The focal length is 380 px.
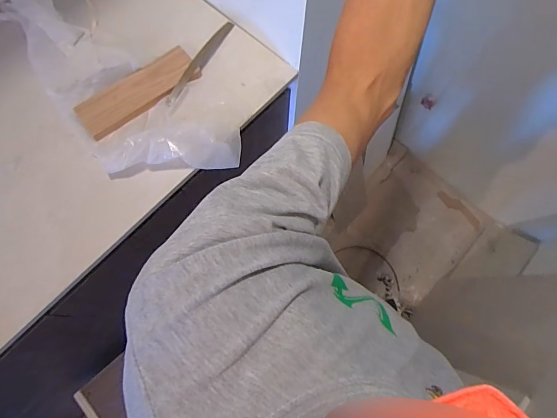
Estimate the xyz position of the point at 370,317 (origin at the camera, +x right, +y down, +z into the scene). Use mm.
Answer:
(70, 83, 289)

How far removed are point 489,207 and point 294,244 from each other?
159.5 cm

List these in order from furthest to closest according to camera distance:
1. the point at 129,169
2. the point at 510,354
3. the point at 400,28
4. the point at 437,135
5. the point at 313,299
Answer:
1. the point at 437,135
2. the point at 510,354
3. the point at 129,169
4. the point at 400,28
5. the point at 313,299

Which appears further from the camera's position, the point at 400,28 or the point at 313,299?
the point at 400,28

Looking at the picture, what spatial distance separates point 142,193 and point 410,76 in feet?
3.638

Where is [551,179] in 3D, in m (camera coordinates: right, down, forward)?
(0.978, -0.107, 1.364)

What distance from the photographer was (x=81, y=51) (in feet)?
2.444

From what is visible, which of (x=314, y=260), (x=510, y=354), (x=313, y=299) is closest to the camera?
(x=313, y=299)

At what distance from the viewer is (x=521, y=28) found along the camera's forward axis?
1.077 metres

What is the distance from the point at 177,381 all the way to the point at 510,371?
96.6 cm

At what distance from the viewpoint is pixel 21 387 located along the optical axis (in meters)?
0.852

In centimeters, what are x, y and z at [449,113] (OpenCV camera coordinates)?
(65.2, -36.5, 145.1)

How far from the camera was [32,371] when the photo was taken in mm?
861

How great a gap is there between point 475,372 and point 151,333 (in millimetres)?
1098

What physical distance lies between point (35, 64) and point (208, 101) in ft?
1.121

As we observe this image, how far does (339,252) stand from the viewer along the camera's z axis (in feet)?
5.019

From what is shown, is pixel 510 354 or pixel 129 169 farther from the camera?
pixel 510 354

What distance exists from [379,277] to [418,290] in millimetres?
174

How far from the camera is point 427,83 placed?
139.6 cm

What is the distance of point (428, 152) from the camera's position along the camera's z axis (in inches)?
64.13

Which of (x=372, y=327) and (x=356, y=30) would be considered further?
(x=356, y=30)

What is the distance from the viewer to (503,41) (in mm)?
1137

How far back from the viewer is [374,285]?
1.578 m
